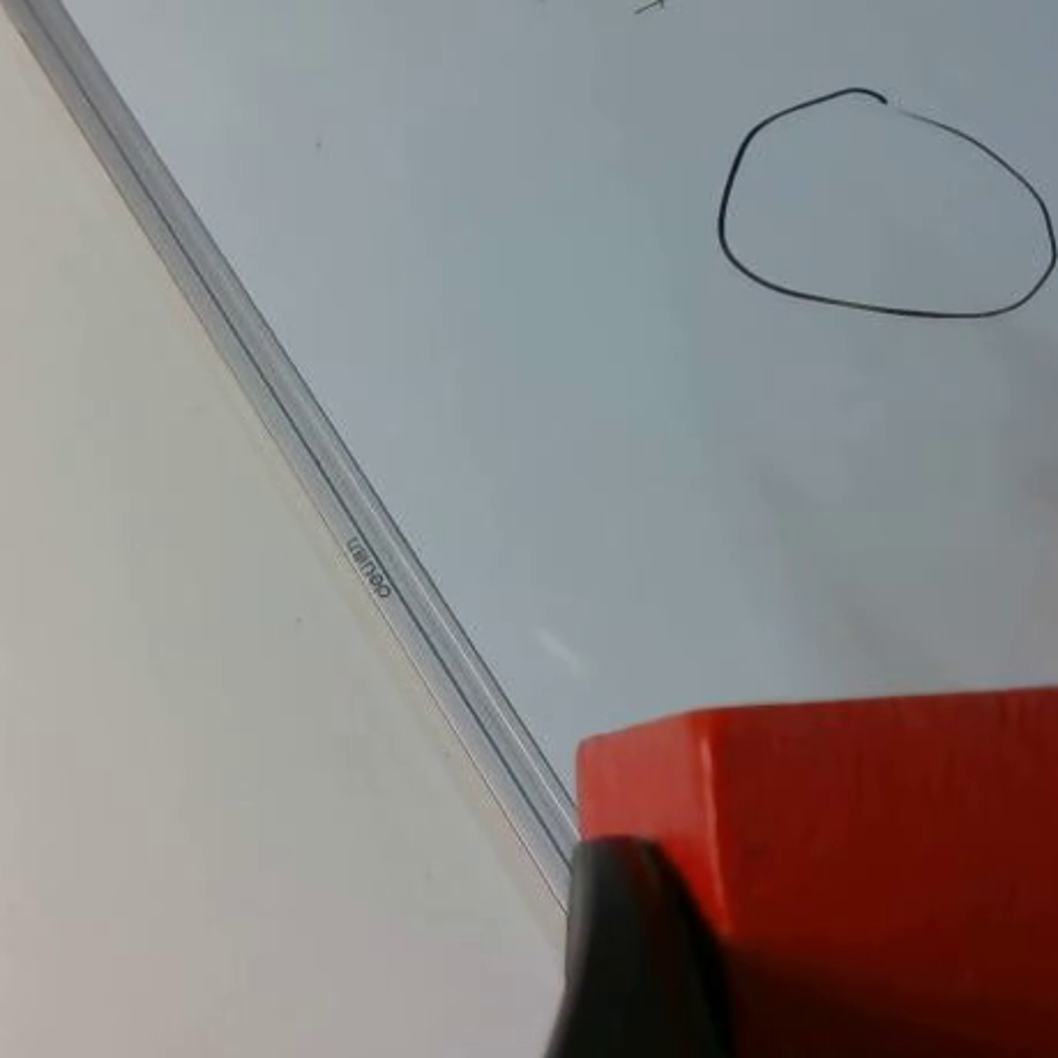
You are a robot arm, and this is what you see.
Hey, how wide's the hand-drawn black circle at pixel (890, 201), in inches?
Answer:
4.2 in, roughly.
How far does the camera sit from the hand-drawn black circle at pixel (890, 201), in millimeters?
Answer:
Somewhere near 471 mm.
